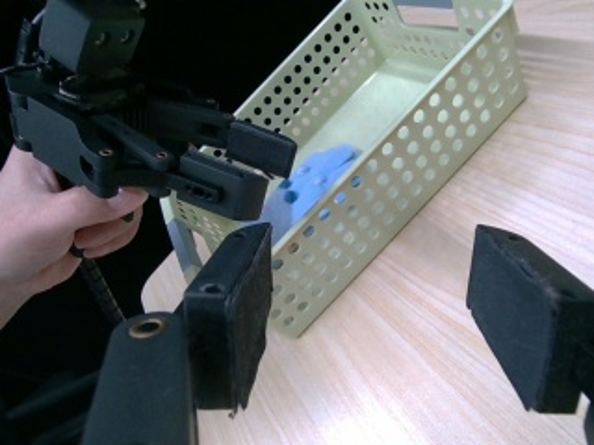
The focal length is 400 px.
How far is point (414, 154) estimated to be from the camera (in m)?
0.275

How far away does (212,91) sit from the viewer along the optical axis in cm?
84.1

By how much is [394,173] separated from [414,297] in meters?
0.087

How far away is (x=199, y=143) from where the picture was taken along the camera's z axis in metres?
0.250

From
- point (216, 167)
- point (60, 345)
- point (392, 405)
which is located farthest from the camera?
point (60, 345)

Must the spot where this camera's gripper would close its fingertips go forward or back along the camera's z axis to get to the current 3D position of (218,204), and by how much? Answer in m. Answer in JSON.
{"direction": "forward", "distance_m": 0.085}

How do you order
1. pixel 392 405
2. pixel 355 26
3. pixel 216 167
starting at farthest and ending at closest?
pixel 355 26 > pixel 392 405 > pixel 216 167

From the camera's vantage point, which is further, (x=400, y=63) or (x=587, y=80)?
(x=400, y=63)

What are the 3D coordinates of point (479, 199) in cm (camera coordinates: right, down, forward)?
(13.2, -1.7, 27.9)

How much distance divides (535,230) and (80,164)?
0.254 metres

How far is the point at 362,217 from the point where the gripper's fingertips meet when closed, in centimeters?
17.5

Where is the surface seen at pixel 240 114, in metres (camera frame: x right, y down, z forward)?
(-0.057, -0.111, 0.418)

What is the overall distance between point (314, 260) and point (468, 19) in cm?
21.9

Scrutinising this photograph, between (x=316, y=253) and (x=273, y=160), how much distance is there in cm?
7.2

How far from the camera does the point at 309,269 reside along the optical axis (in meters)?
0.281

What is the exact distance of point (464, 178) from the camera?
0.297 m

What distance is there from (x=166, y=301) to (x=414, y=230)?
0.303m

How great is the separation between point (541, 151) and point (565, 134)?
19 mm

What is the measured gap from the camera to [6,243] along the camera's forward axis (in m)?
0.252

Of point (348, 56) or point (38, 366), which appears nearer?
point (348, 56)

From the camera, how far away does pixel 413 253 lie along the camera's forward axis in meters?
0.292

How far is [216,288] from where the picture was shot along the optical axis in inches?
2.90

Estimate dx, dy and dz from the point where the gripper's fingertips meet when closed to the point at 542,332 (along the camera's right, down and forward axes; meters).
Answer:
(0.024, 0.013, -0.044)

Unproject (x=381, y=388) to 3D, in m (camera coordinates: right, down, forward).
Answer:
(0.054, 0.105, 0.251)

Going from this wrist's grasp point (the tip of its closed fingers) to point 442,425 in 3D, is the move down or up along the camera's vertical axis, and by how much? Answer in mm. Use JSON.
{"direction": "down", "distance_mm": 106}

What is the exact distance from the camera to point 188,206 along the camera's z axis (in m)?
0.419

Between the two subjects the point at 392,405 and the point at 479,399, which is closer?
the point at 479,399
